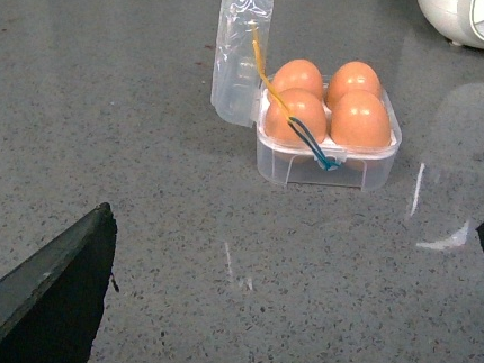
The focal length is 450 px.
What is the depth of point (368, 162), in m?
0.298
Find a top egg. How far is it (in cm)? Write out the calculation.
Pixel: (299, 73)
Endpoints: (276, 73), (322, 81)
Apparent span = √((322 − 276)² + (81 − 73)²) = 47 px
Real span ≈ 3.4 cm
Distance from the camera = focal length × real span ÷ apparent span = 450 × 3.4 ÷ 47 = 32.6 cm
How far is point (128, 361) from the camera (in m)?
0.205
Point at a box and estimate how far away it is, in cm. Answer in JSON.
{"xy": [240, 99], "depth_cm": 30.0}
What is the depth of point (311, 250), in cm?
26.5
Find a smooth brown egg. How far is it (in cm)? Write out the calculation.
Pixel: (355, 74)
Endpoints: (327, 89), (377, 76)
Apparent span = √((377 − 327)² + (89 − 76)²) = 52 px
Real span ≈ 3.8 cm
Distance from the camera = focal length × real span ÷ apparent span = 450 × 3.8 ÷ 52 = 32.9 cm
